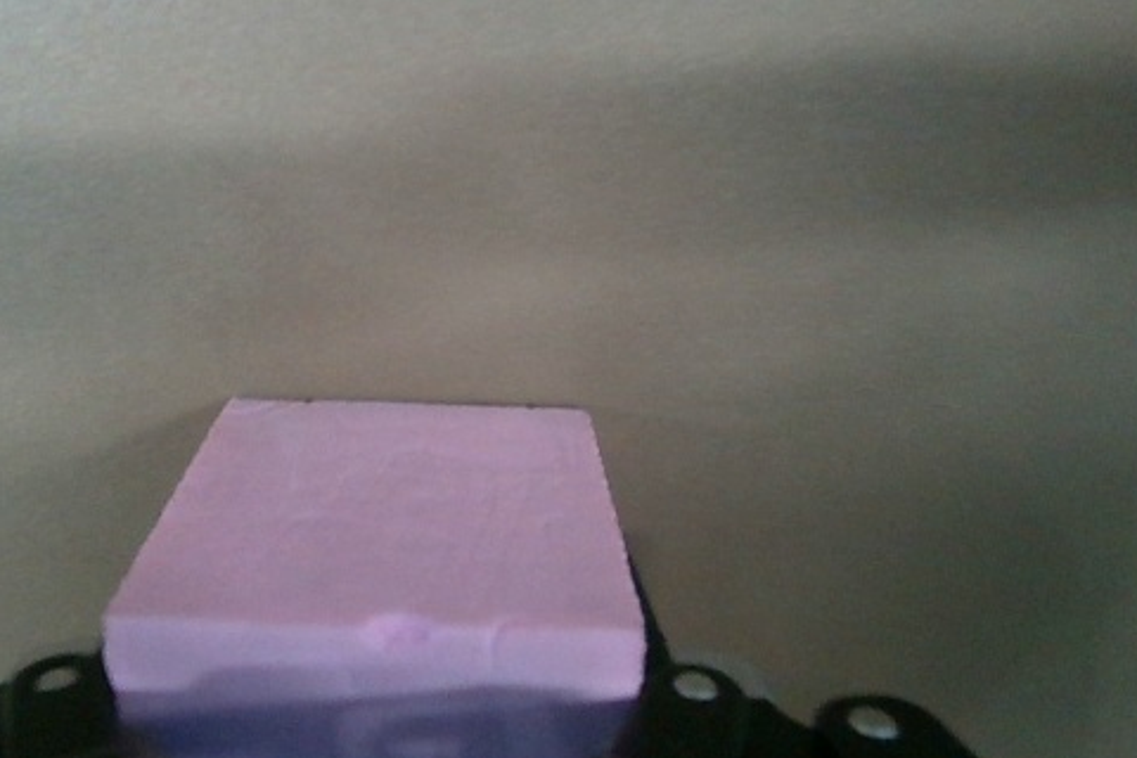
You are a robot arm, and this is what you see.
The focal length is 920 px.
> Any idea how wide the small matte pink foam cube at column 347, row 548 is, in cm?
6.2
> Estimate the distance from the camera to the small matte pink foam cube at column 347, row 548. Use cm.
11.8
